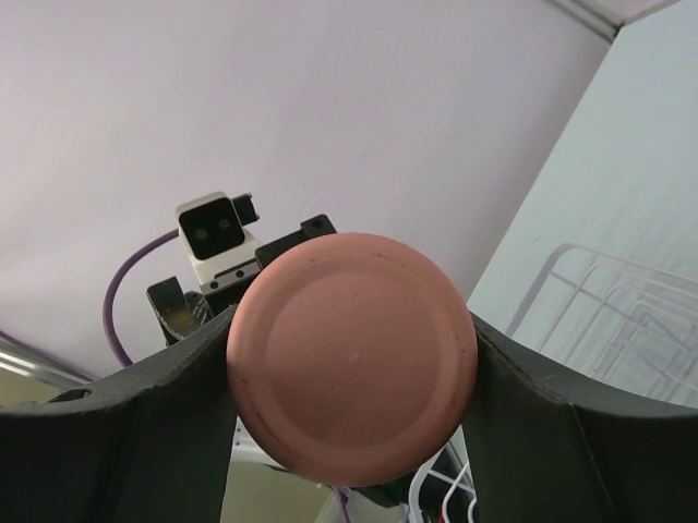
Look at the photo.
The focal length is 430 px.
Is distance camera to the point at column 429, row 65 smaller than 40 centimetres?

no

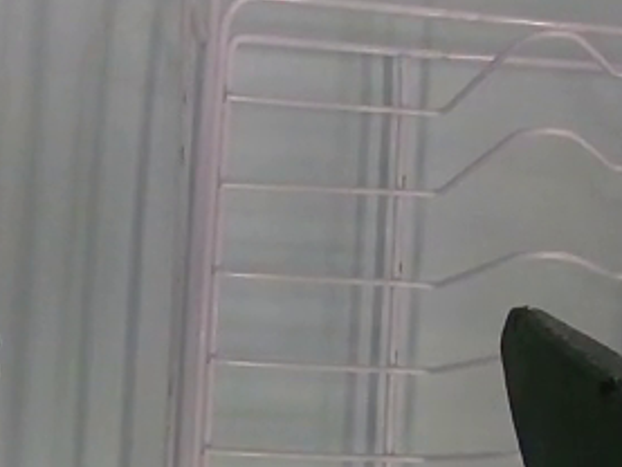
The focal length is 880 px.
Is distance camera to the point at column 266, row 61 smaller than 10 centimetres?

no

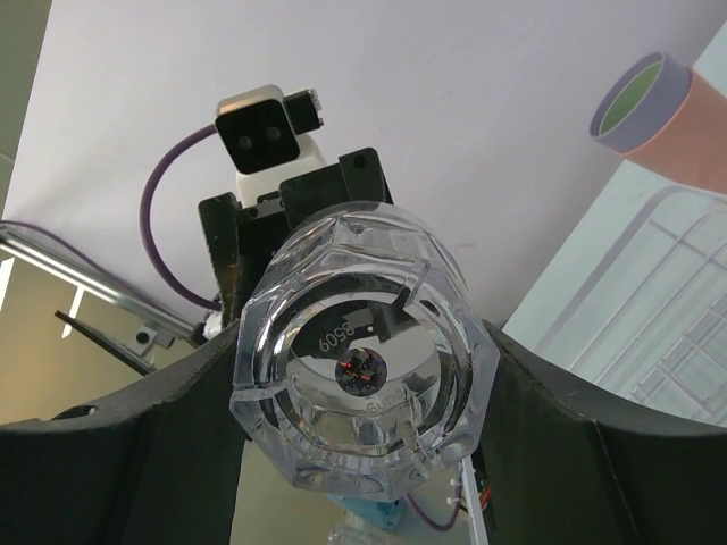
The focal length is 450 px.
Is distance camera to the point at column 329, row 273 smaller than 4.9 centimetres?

no

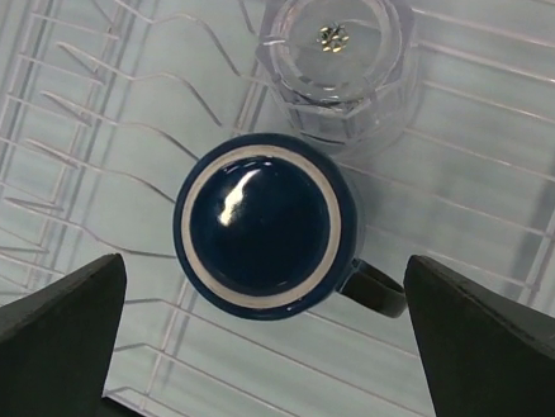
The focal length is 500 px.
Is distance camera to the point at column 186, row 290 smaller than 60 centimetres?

yes

